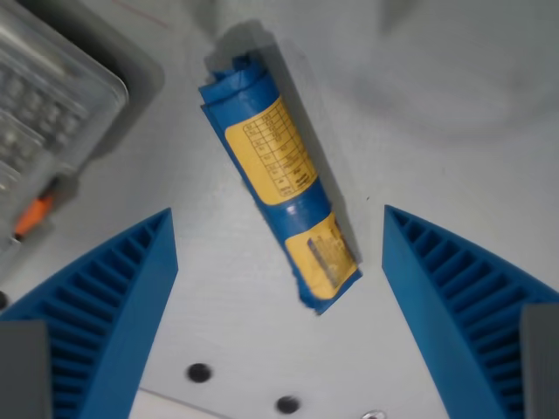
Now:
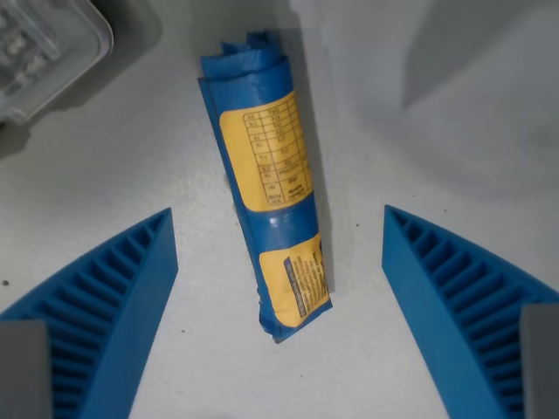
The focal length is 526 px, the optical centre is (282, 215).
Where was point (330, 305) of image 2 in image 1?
[360, 274]
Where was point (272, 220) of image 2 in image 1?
[288, 209]
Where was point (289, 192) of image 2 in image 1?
[296, 182]
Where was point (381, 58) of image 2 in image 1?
[350, 52]
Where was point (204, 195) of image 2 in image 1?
[230, 201]
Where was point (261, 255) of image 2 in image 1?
[286, 241]
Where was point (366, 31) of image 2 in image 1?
[331, 32]
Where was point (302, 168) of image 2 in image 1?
[303, 159]
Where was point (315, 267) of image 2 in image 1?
[336, 242]
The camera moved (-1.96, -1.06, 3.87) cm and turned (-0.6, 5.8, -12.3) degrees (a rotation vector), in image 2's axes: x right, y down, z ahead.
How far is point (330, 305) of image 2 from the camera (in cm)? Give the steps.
Match in image 1: (360, 274)
Lens distortion: small
Corrected for the turn = (360, 274) rotated by (0.6, -5.8, 12.3) degrees = (293, 277)
Parallax in x = 293 - 330 = -37 px
Pixels from centre = 293 - 282 = 11 px
Depth = (focal length × move right - pixels from centre × move ahead) / parallax = (526 × (-1.96) - 11 × 3.87) / (-37) = (-1030.96 - 42.57) / (-37) = -1073.53 / (-37) = 29.0 cm
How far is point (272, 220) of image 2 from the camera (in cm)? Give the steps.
Match in image 1: (288, 209)
Lens distortion: small
Corrected for the turn = (288, 209) rotated by (0.6, -5.8, 12.3) degrees = (237, 199)
Parallax in x = 237 - 272 = -35 px
Pixels from centre = 237 - 282 = -45 px
Depth = (focal length × move right - pixels from centre × move ahead) / parallax = (526 × (-1.96) - (-45) × 3.87) / (-35) = (-1030.96 - (-174.15)) / (-35) = -856.81 / (-35) = 24.5 cm
